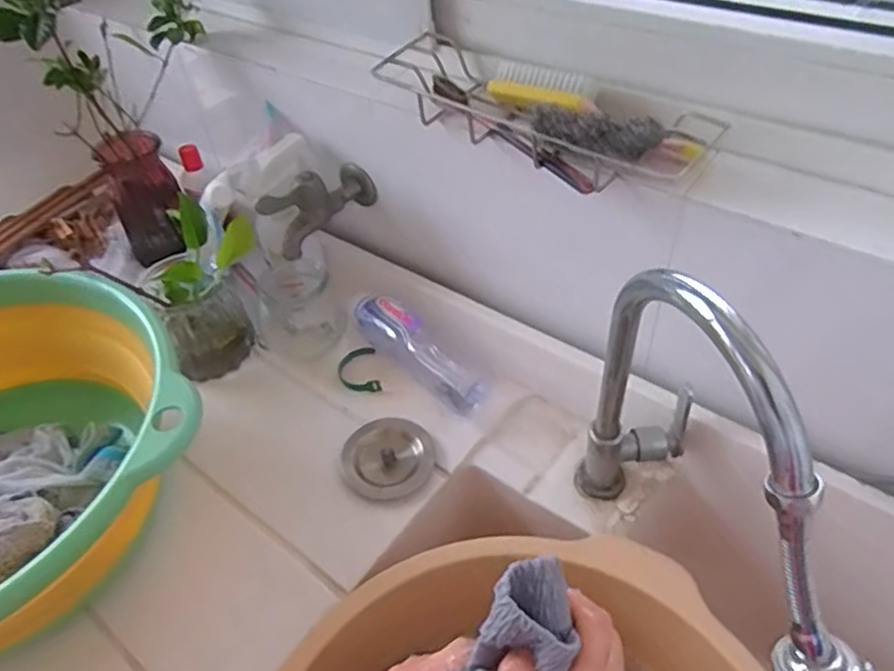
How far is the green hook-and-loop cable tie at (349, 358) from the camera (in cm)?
69.0
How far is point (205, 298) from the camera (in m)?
0.64
